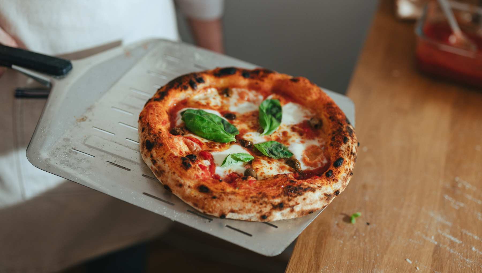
> How far apart are the pizza at (248, 144) and the baked pizza crust at (258, 193) in real space, point to point? A rough figure will do.
9 cm.
> Quick question, how long is the pizza? A rough figure will do.
29 cm.
> Next: overall length of the baked pizza crust. A rough figure will do.
27 cm.
> What's the distance from my viewpoint to the pizza? A rough figure will do.
69 cm.
